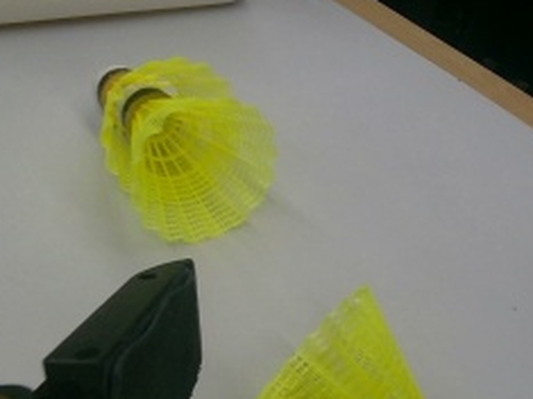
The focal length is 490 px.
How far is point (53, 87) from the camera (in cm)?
26.2
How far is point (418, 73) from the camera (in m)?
0.383
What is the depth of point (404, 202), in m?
0.273
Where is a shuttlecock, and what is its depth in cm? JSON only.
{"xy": [187, 137], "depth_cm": 23.3}
